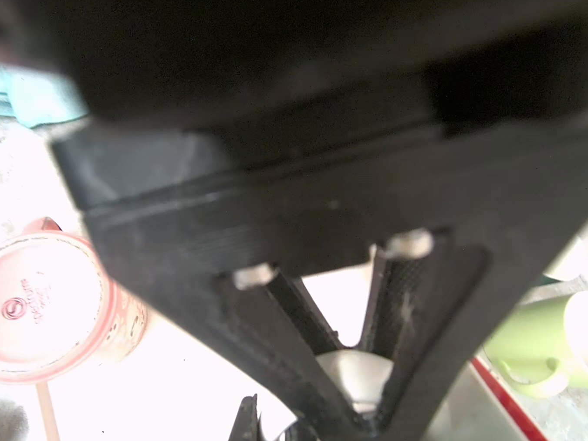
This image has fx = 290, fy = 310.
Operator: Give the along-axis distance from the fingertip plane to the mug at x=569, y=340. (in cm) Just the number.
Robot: 13.4
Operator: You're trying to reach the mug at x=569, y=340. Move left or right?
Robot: right
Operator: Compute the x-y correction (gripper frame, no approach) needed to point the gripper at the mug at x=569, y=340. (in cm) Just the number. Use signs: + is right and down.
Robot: 26.9, 10.5
